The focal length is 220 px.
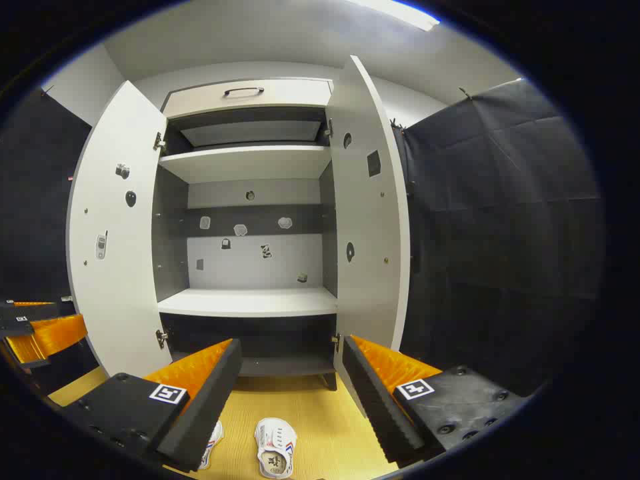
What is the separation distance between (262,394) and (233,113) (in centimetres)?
93.6

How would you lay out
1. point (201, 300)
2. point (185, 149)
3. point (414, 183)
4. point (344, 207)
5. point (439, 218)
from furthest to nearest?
1. point (414, 183)
2. point (439, 218)
3. point (185, 149)
4. point (201, 300)
5. point (344, 207)

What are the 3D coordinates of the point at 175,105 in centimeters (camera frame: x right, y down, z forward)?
(-39.7, -46.0, 39.3)

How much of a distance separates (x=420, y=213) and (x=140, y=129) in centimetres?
125.5

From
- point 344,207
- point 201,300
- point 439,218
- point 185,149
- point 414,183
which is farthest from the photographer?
point 414,183

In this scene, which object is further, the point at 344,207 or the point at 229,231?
the point at 229,231

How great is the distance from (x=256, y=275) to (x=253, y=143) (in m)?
0.565

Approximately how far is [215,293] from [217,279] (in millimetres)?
116

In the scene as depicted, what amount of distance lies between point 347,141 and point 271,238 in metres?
0.467

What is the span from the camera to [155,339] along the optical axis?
353mm

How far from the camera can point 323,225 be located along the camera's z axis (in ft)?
2.429

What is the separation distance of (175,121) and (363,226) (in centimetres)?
61.4

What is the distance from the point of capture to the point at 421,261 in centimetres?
108.2

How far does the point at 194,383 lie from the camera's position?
71mm

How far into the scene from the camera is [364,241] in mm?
350

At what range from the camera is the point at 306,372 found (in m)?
0.450

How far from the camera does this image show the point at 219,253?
27.40 inches

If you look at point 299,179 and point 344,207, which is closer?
point 344,207

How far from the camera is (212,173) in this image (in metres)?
0.601

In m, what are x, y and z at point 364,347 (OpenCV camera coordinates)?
(0.032, 0.080, 0.124)

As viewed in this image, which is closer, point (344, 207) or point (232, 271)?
point (344, 207)

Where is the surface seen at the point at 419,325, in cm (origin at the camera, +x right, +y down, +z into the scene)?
(57.8, 53.1, 102.6)

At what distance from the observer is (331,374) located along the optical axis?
0.488 meters
